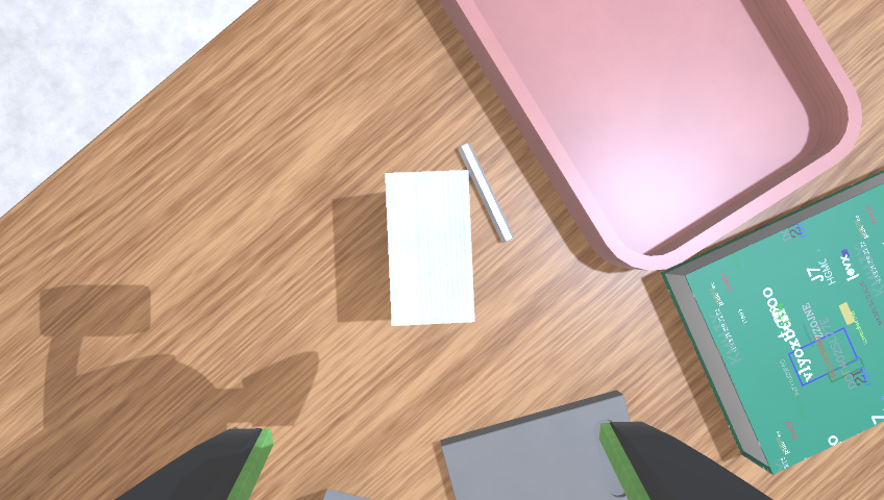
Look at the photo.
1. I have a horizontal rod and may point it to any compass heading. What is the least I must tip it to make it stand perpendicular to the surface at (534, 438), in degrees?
90 degrees
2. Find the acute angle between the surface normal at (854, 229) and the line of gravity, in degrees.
0 degrees
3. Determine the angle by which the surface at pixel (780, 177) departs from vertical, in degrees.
5 degrees
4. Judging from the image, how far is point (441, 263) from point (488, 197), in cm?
8.5 cm
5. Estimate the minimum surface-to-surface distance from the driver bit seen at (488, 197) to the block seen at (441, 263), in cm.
1.1 cm
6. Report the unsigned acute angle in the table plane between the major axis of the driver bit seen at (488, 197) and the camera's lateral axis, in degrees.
65 degrees
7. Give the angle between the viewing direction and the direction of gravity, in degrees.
2 degrees
